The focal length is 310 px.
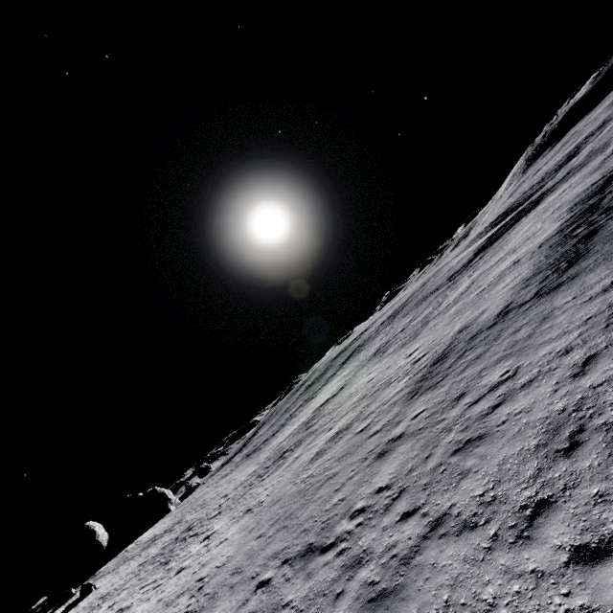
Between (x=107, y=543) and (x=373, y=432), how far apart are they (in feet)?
186

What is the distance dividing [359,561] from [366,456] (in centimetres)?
551

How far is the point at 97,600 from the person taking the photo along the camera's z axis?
28625 mm

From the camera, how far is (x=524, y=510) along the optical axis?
209 inches

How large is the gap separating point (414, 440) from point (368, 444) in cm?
356

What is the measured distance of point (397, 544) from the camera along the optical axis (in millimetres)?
6938

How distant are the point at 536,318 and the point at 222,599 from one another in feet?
50.4

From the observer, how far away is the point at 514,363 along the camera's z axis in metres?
9.82

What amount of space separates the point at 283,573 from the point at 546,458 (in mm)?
8453

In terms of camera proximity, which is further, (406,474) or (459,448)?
(406,474)

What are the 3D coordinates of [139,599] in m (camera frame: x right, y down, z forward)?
(-10.56, 18.48, 19.36)

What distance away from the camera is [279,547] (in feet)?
37.7

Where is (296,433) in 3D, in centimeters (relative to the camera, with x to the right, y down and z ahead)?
(-114, 1432, 3459)

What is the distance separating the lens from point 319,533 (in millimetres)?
10102

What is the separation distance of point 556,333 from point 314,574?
9.91 meters

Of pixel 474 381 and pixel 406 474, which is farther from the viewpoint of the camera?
pixel 474 381

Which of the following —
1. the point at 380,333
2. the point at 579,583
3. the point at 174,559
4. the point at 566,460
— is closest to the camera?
the point at 579,583

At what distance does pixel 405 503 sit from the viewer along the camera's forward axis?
26.3 feet

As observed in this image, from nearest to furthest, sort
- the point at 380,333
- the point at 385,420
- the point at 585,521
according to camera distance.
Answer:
the point at 585,521 → the point at 385,420 → the point at 380,333

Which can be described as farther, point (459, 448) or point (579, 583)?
point (459, 448)

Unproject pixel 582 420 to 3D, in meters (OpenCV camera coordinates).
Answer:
(5.36, 2.22, 5.95)

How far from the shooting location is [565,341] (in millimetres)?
8664

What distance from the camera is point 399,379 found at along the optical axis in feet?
62.8
